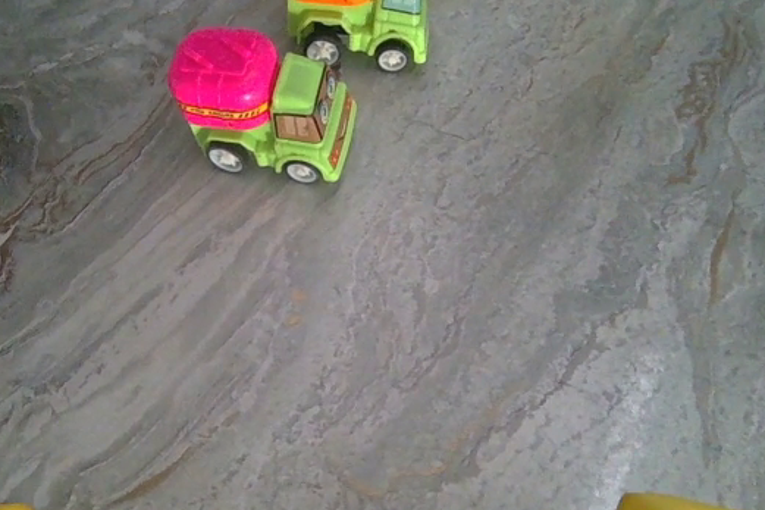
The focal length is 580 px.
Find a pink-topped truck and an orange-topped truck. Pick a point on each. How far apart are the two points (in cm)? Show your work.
Pink-topped truck: at (265, 109), depth ≈ 15.7 cm
Orange-topped truck: at (361, 6), depth ≈ 17.6 cm
Difference in the image plane ≈ 4.8 cm
Depth difference = 17.6 - 15.7 = 1.9 cm
Total distance = sqrt(difference in the image plane^2 + depth difference^2) = sqrt(4.8^2 + 1.9^2) = 5.2 cm
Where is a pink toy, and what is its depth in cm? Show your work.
Pixel: (225, 68)
Edges: (169, 73), (274, 82)
Size in pixels = sqrt((274 - 169)^2 + (82 - 73)^2) = 105 px
Physical size ≈ 2.9 cm
Distance = focal length * physical size / size in pixels = 580 * 2.9 / 105 = 16.0 cm
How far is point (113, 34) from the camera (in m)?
0.201
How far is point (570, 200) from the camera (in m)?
0.176
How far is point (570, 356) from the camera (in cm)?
15.9
